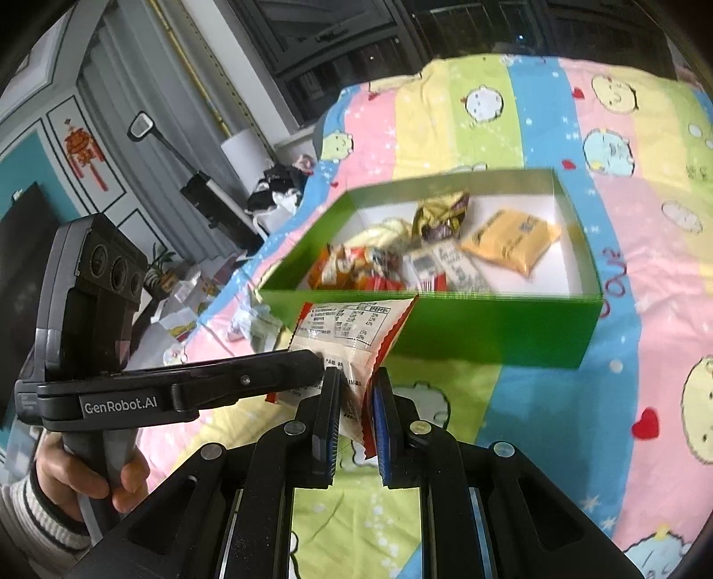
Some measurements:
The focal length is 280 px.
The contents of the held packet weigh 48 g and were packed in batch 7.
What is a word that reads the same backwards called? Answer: It is called a palindrome.
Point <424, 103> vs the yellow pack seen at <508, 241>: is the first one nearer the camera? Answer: no
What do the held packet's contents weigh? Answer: 48 g
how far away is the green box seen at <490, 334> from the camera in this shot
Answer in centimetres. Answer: around 15.6 cm
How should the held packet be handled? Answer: Grip it gently so that the wrapper doesn't burst and the contents aren't crushed.
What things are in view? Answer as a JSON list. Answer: ["green box", "snack packets", "black gripper", "patterned bedding", "hand", "grey curtain", "window", "red wall decoration"]
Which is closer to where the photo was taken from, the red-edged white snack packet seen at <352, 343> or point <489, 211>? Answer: the red-edged white snack packet seen at <352, 343>
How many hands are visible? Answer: There is one hand visible.
